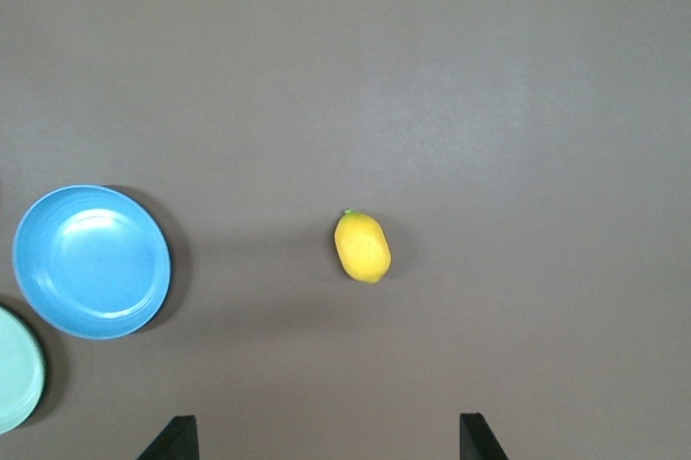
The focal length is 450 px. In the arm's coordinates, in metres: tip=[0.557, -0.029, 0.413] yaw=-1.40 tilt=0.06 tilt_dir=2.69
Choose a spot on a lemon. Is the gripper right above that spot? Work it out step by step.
Lemon: pixel (362, 247)
Where the gripper would land: (358, 257)
Error right in the image: about 0.005 m
Error up in the image: about 0.012 m
Image right, in the arm's axes = (cos(yaw), sin(yaw)) = (cos(-1.40), sin(-1.40)) = (0.170, -0.985)
Image up, in the arm's axes = (-sin(yaw), cos(yaw)) = (0.985, 0.170)
Move = error right * image right + error up * image up = 0.005 * (0.170, -0.985) + 0.012 * (0.985, 0.170) = (0.013, -0.003) m
Goal = tip + move = (0.557, -0.029) + (0.013, -0.003) = (0.570, -0.032) m
Distance to move = sqrt(0.013^2 + (-0.003)^2) = 0.013 m
Lined up (within 0.02 m)? 0.013 < 0.02, so yes
